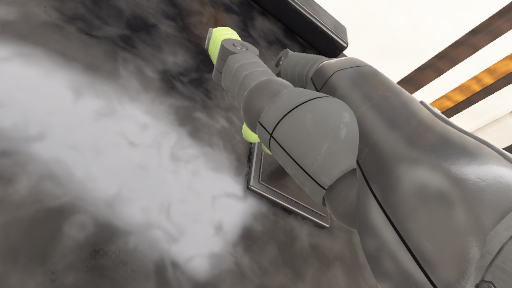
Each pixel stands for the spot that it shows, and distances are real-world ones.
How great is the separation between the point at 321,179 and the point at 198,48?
37.5 cm

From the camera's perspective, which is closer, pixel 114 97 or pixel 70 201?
pixel 70 201

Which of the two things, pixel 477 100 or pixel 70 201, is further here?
pixel 477 100

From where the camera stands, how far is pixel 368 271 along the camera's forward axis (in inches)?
16.65

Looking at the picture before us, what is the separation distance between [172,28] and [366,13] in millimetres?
1865

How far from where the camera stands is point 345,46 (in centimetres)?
63.2

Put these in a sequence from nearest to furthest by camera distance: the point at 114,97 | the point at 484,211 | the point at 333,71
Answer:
the point at 484,211 → the point at 333,71 → the point at 114,97

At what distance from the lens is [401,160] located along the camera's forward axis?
8.3 centimetres

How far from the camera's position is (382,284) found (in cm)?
8.4

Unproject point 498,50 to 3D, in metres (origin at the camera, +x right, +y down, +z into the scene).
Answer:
(1.473, -0.568, 2.110)

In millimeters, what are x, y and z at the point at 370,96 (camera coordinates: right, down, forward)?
(35, -15, 107)

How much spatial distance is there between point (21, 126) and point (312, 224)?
0.986 ft

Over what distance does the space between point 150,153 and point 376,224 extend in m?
0.27

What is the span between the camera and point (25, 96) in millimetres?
274

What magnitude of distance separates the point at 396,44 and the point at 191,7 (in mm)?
1975

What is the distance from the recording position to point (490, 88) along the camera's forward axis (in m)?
1.05

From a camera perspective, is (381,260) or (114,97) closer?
(381,260)

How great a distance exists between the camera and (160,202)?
29.9cm

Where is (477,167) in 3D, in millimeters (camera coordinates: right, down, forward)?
(47, 5, 74)

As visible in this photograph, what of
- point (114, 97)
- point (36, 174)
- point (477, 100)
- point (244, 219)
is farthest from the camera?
point (477, 100)

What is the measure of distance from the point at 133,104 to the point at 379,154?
29.0 centimetres

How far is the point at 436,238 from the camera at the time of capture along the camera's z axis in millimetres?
70

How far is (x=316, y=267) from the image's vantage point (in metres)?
0.37
